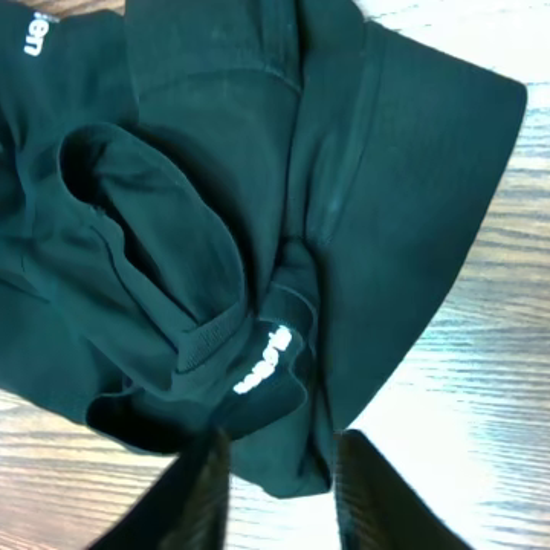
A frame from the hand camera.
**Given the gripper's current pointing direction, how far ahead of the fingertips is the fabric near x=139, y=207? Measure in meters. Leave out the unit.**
0.140

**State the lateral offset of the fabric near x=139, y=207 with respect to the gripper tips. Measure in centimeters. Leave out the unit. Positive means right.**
-6.3

